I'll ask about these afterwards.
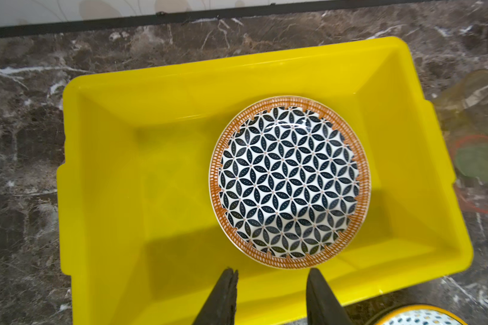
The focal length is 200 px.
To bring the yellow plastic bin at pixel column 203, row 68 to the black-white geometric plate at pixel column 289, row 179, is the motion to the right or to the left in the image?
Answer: right
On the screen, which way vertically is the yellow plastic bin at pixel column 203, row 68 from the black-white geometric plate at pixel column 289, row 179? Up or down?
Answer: up
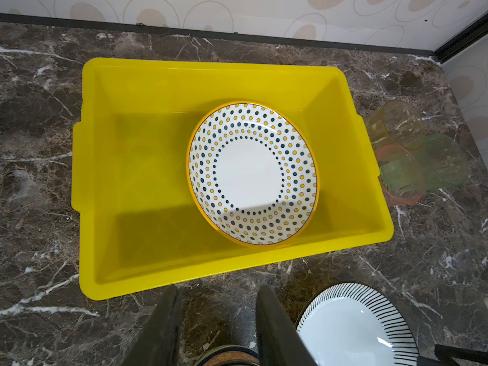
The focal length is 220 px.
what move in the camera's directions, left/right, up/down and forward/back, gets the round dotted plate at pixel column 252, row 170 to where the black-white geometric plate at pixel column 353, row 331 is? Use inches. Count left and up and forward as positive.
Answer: -5.6, -8.6, -0.9
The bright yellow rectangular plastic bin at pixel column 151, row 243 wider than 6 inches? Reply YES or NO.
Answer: YES
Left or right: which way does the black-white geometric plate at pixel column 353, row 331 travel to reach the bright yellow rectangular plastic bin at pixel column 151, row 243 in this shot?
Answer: left
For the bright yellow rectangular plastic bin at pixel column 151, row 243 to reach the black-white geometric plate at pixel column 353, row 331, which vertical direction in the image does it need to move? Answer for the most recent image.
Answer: down
